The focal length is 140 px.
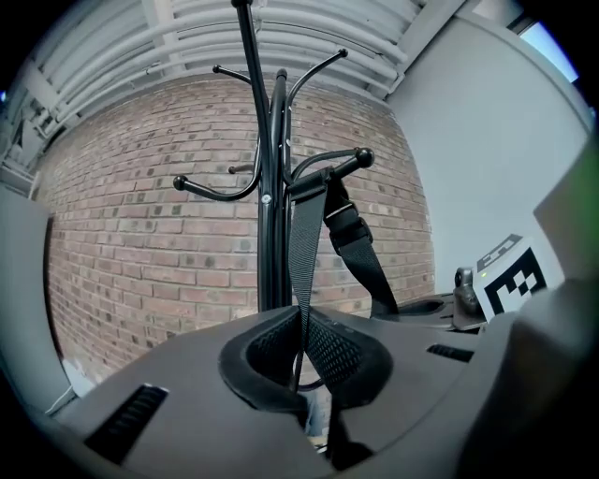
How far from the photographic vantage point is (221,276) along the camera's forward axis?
41.8cm

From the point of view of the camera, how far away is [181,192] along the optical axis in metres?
0.42

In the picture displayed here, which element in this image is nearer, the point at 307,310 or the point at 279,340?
the point at 279,340

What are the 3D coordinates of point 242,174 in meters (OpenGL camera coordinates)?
(-0.207, 0.238, -0.483)

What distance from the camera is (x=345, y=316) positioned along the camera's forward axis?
0.09 m

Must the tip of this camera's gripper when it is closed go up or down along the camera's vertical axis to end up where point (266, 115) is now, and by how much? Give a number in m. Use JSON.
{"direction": "up", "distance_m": 0.207}

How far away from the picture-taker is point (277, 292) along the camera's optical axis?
15.2 cm

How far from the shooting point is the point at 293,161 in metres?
0.54

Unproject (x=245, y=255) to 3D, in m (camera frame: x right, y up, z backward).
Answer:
(-0.172, -0.059, -0.446)

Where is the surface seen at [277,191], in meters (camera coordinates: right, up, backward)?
(-0.025, 0.056, -0.162)

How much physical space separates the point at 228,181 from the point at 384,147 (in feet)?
2.89

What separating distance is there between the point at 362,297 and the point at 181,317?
26.62 inches

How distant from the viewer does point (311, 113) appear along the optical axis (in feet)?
2.01

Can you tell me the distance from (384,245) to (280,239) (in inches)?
22.74

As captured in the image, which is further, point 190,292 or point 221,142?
point 221,142

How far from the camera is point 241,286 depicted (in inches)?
16.82

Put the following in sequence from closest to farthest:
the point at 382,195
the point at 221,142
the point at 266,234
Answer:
the point at 266,234 < the point at 221,142 < the point at 382,195

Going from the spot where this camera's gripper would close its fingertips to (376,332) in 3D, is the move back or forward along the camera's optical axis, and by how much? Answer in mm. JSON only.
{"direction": "back", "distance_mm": 45}

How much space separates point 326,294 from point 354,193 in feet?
1.43

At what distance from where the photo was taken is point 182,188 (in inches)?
5.99

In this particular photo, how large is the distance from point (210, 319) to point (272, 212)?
45.9cm

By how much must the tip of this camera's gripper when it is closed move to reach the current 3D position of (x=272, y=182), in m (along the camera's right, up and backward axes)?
(-0.038, 0.119, -0.051)

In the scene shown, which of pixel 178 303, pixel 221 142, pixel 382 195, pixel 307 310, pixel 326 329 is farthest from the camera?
pixel 382 195

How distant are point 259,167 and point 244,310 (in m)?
0.43

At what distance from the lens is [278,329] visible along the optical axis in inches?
3.15

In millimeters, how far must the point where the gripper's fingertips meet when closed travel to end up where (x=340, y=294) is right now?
442

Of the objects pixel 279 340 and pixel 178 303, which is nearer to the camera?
pixel 279 340
